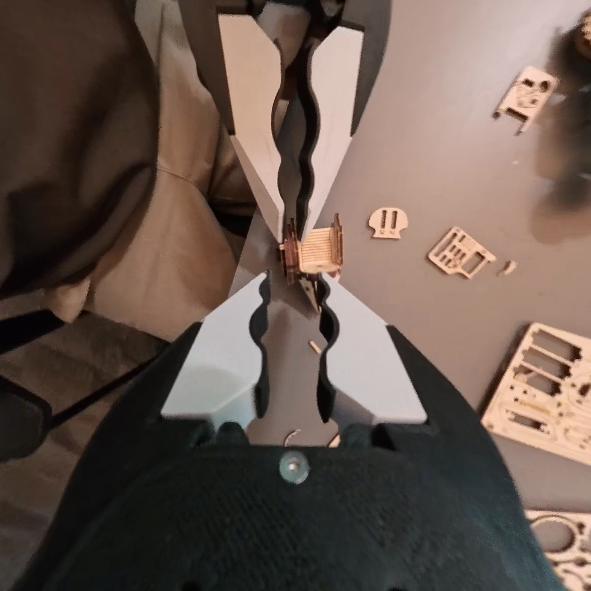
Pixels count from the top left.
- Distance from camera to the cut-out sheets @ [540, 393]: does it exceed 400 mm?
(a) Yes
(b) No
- b
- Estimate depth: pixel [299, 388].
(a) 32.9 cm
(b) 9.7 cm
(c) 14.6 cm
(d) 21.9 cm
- d
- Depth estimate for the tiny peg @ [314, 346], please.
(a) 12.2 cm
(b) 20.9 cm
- b
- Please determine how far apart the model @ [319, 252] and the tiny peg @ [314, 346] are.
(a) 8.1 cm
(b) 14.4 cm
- a
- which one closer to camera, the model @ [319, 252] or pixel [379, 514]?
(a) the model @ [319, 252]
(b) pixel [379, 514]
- b
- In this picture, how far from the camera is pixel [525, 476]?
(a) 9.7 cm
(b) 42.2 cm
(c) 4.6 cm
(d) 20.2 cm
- d
